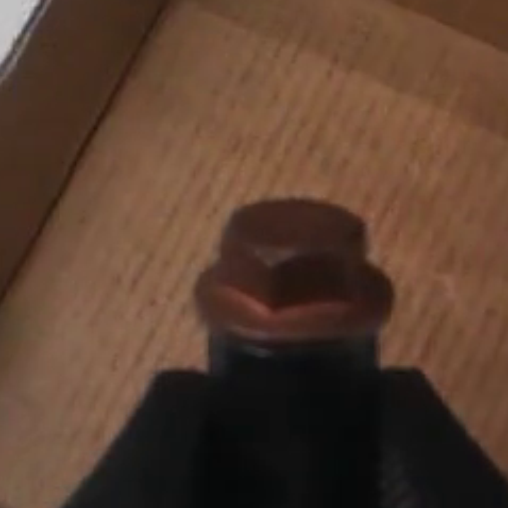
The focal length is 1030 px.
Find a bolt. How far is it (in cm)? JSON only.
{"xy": [292, 277], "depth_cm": 9.9}
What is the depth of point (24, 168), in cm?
22.0
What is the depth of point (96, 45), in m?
0.23
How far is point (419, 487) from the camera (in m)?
0.09
